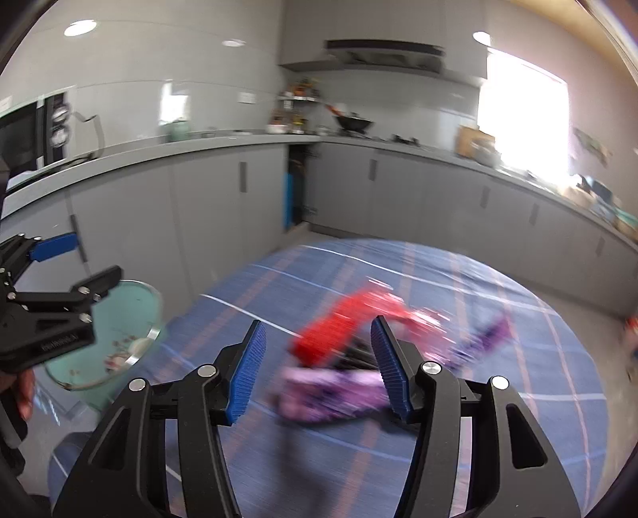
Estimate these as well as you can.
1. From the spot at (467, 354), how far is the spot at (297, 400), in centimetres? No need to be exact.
Roughly 20 cm.
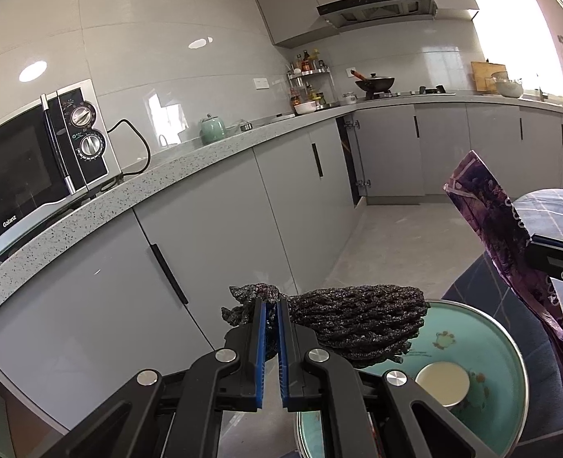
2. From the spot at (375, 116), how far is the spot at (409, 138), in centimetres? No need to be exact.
Roughly 27 cm.
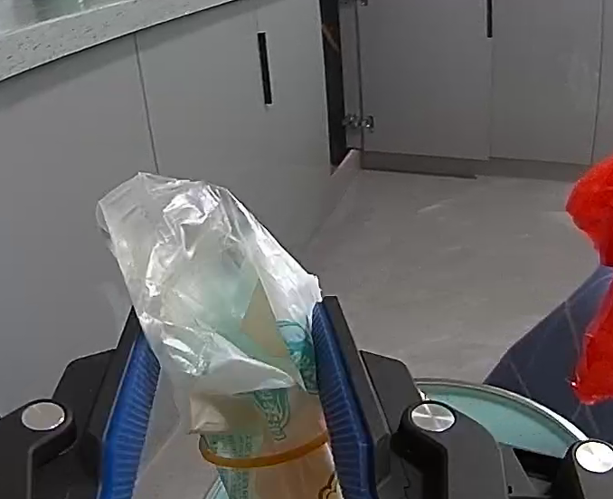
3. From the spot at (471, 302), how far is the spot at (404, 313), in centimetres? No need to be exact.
Roughly 18 cm.
